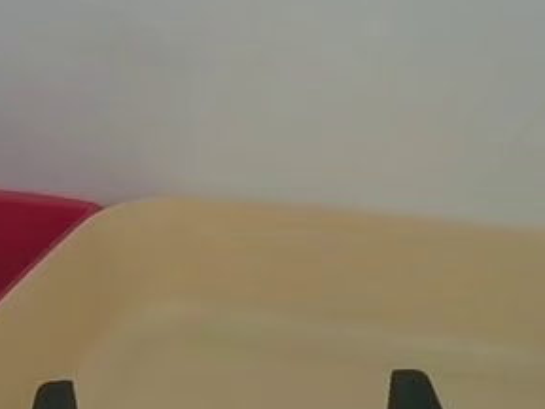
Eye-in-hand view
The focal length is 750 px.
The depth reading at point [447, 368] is 41.4 centimetres.
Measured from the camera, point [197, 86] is 42.1 centimetres away.
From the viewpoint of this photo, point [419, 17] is 38.4 centimetres away.
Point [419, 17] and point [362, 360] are 18.5 centimetres apart.
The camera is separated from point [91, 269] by 40.6 centimetres.
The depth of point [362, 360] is 41.9 centimetres.
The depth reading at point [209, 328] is 43.9 centimetres.
